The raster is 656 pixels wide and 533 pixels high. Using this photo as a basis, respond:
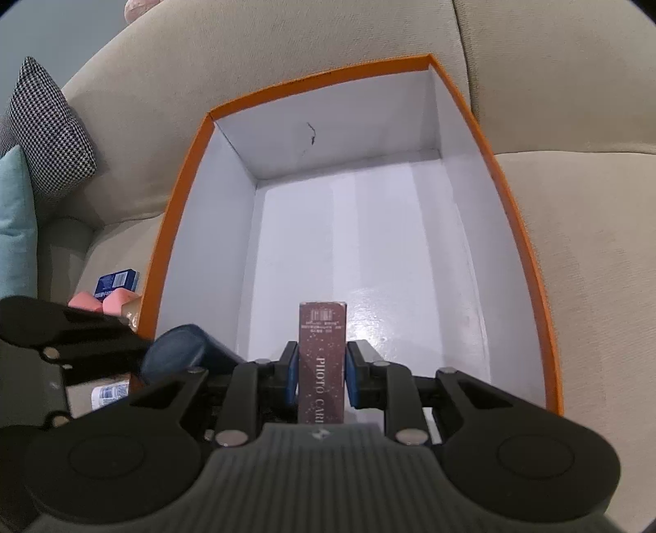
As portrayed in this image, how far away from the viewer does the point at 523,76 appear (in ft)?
0.708

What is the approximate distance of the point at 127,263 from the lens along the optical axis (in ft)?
1.200

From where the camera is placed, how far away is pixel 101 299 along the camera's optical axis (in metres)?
0.328

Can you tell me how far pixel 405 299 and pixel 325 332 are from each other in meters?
0.107

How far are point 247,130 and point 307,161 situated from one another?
0.067 metres

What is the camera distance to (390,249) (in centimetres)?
23.6

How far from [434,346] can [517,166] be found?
0.697ft

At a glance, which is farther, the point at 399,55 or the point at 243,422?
the point at 399,55

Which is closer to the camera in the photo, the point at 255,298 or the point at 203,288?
the point at 203,288

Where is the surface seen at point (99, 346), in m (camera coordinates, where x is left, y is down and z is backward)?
(0.105, 0.031, -0.107)

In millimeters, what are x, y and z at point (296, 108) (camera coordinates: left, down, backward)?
(29, -142, -229)

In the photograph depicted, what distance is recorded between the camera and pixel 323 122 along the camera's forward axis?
242 millimetres

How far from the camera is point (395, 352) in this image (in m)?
0.198

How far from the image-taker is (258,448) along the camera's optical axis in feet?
0.171

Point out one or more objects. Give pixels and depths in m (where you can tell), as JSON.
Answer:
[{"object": "checked cushion", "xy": [45, 127]}, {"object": "slim maroon photo card box", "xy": [323, 357], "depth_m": 0.120}, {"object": "small blue carton", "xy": [117, 281]}]

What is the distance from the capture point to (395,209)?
0.251 metres

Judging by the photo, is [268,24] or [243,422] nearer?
[243,422]

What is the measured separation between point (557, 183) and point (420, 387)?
27.3 cm
